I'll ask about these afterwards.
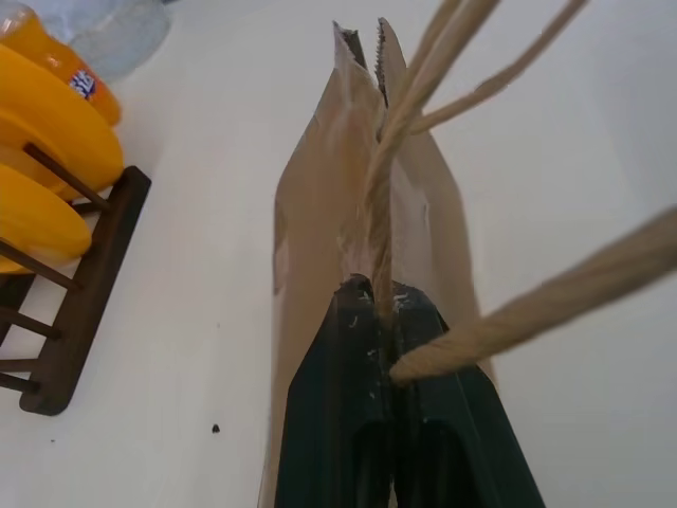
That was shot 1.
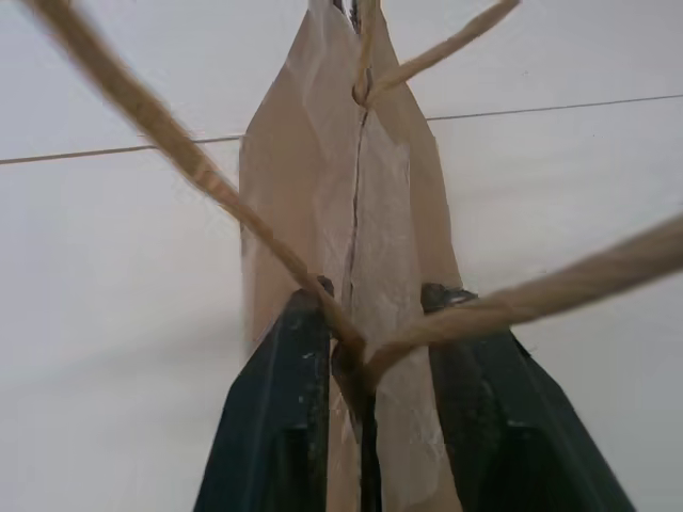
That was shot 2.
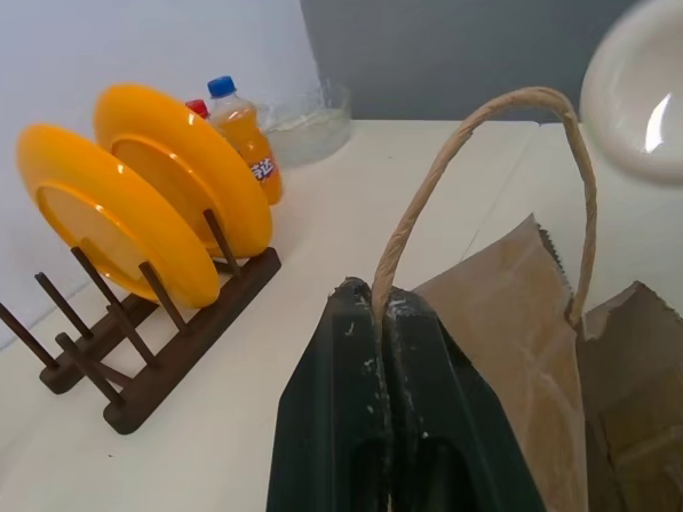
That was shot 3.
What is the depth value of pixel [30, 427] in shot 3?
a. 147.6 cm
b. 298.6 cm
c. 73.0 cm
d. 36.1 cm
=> d
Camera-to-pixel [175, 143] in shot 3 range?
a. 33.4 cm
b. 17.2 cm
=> a
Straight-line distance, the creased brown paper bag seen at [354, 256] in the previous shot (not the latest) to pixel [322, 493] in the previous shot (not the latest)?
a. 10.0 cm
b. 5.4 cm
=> b
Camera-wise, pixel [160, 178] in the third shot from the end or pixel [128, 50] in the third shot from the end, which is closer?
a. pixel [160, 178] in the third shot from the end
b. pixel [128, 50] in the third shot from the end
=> a
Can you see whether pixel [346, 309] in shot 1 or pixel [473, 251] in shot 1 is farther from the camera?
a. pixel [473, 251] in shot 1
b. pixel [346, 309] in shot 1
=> a
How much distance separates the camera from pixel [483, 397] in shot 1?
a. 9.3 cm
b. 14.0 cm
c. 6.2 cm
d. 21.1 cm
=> c
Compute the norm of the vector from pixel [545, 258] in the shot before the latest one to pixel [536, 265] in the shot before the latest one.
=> 0.7 cm.
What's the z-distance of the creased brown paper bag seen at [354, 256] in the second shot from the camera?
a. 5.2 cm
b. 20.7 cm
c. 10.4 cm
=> c
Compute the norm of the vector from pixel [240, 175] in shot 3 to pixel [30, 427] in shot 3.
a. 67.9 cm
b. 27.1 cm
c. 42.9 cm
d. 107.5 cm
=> b
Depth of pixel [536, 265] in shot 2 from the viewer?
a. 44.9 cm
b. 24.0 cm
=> b
